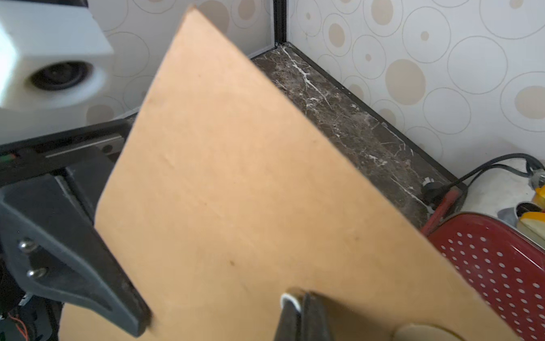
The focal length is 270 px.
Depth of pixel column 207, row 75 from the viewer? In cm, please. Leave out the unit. 7.6
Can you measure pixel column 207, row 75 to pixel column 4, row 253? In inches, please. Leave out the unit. 5.8
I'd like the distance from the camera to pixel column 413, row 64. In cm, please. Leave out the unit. 55.7
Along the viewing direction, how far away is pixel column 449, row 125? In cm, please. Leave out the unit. 55.4
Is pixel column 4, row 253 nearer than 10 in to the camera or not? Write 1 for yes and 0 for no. 1
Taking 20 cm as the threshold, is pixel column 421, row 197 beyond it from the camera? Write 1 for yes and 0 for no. 1
